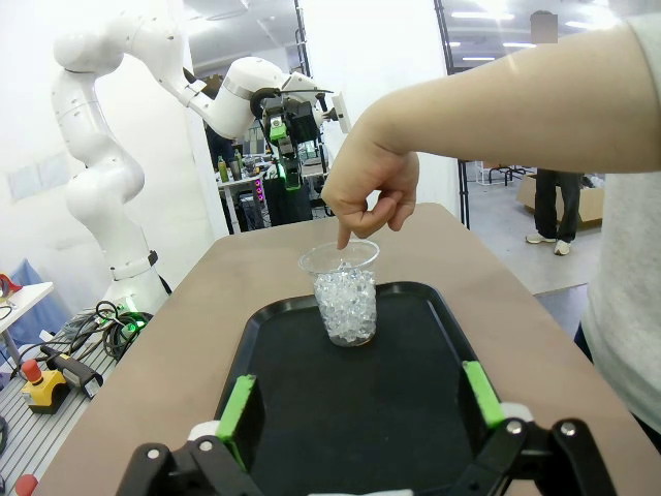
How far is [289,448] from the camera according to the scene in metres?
0.30

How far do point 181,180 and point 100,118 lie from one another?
3.899 ft

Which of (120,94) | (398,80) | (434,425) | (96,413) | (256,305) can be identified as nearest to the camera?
(434,425)

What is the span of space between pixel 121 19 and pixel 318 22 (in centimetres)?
201.2

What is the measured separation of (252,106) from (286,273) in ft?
1.10

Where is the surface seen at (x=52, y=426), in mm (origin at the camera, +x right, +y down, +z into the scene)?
(-512, 309, 496)

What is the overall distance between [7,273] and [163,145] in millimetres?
1667

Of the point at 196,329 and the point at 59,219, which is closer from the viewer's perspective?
the point at 196,329

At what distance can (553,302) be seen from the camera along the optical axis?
1.93 m

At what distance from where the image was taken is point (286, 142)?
0.61 metres

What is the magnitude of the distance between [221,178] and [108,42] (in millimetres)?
2635

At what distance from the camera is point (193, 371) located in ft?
1.42

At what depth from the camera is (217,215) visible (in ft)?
6.66

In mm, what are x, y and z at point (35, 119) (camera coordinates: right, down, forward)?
(-1810, -852, 1651)

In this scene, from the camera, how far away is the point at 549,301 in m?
1.93

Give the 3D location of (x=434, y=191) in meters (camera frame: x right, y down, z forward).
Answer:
(0.738, -0.472, 2.539)

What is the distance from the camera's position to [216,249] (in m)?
0.87

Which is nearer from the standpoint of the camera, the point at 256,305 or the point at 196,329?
the point at 196,329

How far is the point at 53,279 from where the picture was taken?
204.1cm

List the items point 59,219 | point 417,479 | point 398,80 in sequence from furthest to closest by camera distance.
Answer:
point 398,80, point 59,219, point 417,479

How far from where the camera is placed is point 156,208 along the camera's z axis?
6.124 ft

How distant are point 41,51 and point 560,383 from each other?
2673 millimetres

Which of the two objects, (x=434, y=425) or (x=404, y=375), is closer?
(x=434, y=425)
